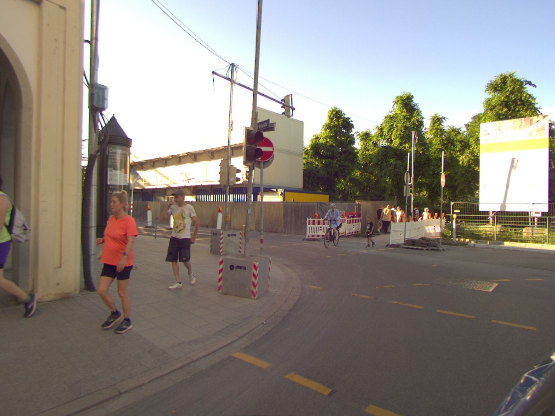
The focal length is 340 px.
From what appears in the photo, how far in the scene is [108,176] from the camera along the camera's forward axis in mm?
14725

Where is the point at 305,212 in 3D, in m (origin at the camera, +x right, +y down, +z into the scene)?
(1.68, 0.28, 21.12)

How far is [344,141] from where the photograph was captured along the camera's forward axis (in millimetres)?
31971

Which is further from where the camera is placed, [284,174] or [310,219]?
[284,174]

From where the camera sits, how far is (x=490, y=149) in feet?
65.7

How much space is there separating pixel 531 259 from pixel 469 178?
44.3 ft

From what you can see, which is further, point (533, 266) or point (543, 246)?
point (543, 246)

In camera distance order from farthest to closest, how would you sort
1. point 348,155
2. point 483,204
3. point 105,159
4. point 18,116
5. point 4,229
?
1. point 348,155
2. point 483,204
3. point 105,159
4. point 18,116
5. point 4,229

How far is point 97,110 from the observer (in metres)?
5.52

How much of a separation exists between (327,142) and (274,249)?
20.7 m

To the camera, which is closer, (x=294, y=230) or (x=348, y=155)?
(x=294, y=230)

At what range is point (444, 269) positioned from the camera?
29.3 ft

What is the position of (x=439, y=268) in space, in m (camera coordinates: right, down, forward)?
(4.15, 1.50, 9.15)

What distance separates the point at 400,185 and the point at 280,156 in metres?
9.59

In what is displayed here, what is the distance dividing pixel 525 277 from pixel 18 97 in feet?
34.1

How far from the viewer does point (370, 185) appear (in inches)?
1456

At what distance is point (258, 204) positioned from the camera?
23486 mm

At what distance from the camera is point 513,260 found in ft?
37.0

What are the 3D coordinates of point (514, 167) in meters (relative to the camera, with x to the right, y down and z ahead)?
(12.77, -2.09, 19.36)

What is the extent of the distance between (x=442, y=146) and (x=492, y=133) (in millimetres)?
12721

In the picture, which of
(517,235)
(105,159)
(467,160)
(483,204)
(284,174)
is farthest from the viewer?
(284,174)

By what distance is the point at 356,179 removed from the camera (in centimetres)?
3730

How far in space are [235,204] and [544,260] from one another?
17874mm
